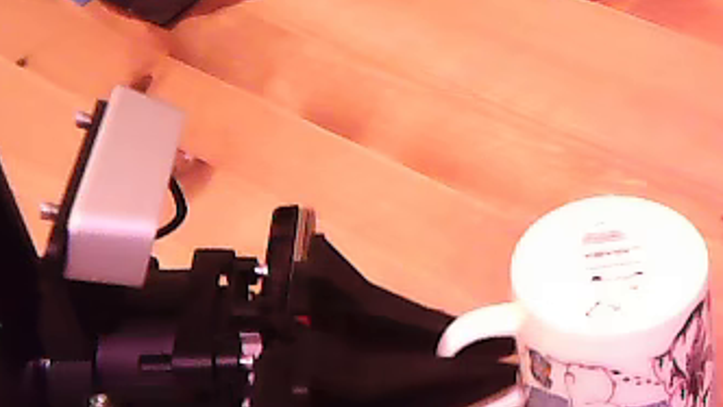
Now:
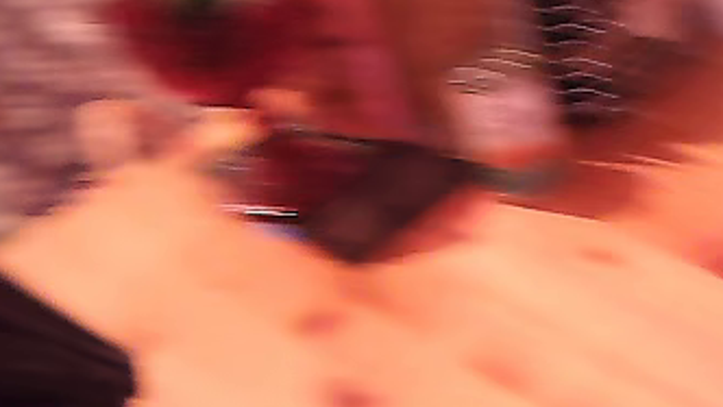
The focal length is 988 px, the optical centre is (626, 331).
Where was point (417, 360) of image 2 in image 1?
[247, 115]
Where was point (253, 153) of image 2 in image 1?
out of view
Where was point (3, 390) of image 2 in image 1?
moved
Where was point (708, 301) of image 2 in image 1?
[551, 18]
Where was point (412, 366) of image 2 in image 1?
[243, 123]
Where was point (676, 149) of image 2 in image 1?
out of view
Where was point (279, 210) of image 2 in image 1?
out of view
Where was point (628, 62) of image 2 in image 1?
out of view
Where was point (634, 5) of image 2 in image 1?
out of view
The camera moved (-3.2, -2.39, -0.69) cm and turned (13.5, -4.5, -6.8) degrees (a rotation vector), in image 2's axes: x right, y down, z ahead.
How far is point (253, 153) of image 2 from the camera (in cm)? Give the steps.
Match in image 1: out of view, so can't triangulate
Depth ~ 67.6 cm
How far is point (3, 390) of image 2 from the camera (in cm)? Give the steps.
Match in image 1: it moved, so can't triangulate
Depth ~ 18.8 cm
